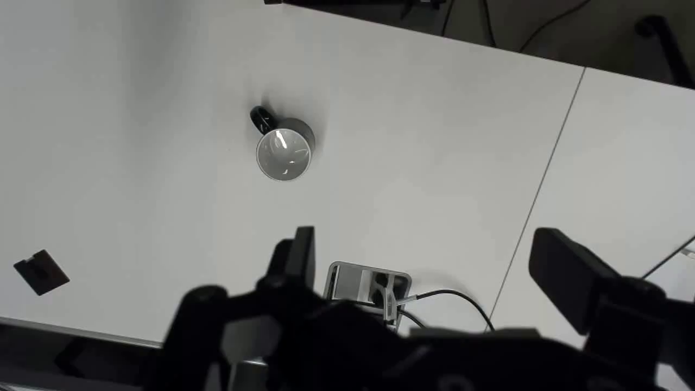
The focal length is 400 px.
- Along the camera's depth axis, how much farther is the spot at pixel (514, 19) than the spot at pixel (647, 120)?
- about 24 inches
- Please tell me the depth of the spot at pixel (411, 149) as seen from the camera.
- about 27 inches
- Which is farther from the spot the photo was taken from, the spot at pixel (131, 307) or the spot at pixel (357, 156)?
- the spot at pixel (131, 307)
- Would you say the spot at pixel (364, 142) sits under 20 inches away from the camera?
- no
